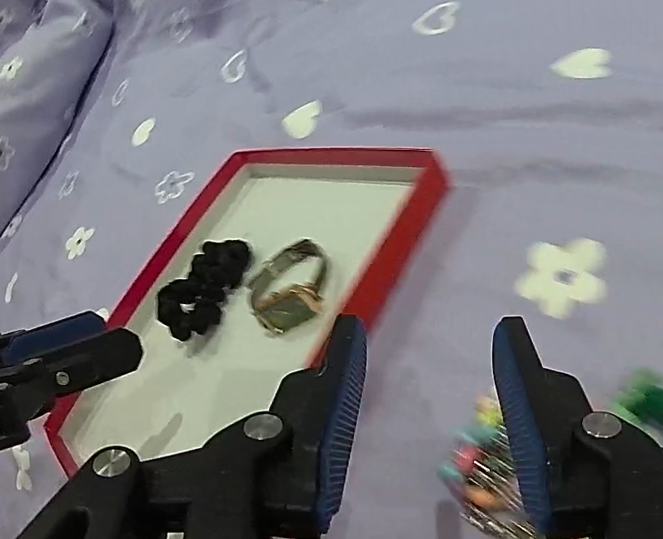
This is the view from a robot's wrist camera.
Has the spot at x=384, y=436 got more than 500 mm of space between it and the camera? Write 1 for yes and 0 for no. 0
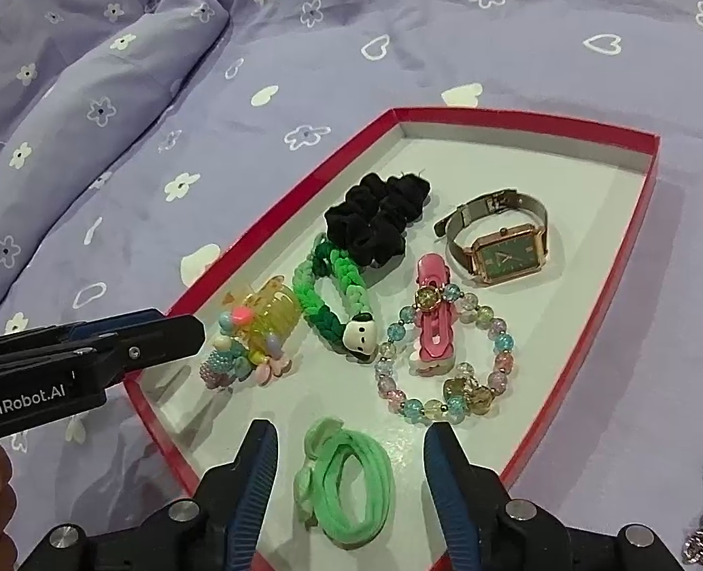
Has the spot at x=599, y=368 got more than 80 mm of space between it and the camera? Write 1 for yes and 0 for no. 1
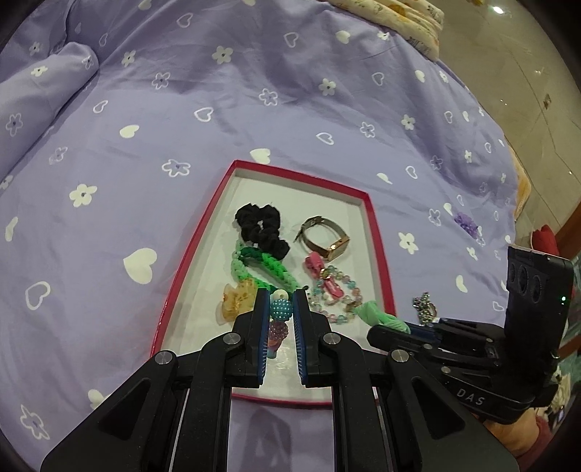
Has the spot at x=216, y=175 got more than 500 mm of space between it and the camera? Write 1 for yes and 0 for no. 0
